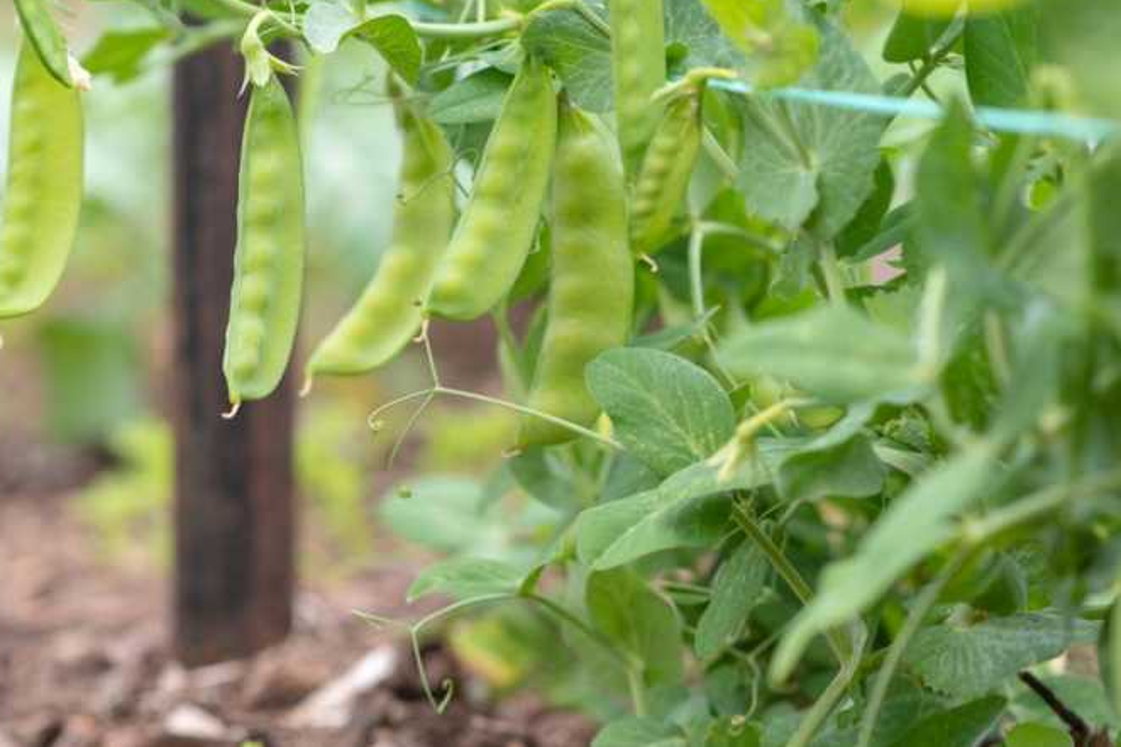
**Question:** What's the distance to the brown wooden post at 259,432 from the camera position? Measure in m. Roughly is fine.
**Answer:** 0.86 metres

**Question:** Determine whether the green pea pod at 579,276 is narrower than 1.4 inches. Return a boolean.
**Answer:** true

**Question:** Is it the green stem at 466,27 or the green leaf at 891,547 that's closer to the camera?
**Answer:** the green leaf

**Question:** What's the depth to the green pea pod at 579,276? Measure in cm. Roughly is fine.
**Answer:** 61 centimetres

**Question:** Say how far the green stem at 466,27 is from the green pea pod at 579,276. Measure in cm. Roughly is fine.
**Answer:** 7 centimetres

